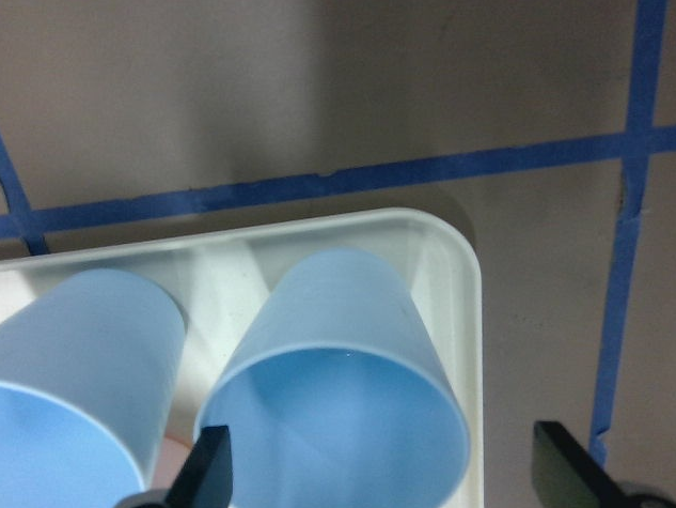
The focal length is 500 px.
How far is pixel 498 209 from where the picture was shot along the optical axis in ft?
0.654

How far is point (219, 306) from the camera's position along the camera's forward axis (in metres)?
0.213

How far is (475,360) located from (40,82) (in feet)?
0.671

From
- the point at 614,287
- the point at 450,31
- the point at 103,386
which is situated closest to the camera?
the point at 103,386

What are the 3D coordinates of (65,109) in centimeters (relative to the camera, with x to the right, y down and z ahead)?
(-9.9, -5.2, 18.0)

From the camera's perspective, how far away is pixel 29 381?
129 millimetres

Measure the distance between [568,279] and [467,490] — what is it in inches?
5.05

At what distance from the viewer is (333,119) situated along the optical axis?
0.183 m

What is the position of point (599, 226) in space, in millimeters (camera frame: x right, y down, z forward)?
(108, -11, 203)

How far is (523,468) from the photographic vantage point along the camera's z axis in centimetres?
26.4

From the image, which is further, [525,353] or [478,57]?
[525,353]

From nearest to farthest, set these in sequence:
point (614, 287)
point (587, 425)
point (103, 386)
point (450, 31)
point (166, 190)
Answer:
point (103, 386), point (450, 31), point (166, 190), point (614, 287), point (587, 425)

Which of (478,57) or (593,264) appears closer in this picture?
(478,57)

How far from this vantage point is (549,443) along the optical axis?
13.3 centimetres

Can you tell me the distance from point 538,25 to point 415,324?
0.364 feet

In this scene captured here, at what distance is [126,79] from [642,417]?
281 mm

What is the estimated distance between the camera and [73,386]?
13.6cm

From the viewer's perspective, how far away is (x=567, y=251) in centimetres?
20.8

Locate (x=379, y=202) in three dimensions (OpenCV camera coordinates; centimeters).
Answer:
(1.7, -2.0, 19.8)

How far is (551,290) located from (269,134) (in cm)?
13.7

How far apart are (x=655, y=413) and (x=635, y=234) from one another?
0.105 meters

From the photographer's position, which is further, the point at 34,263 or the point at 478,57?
the point at 34,263

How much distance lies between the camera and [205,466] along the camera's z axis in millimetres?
122
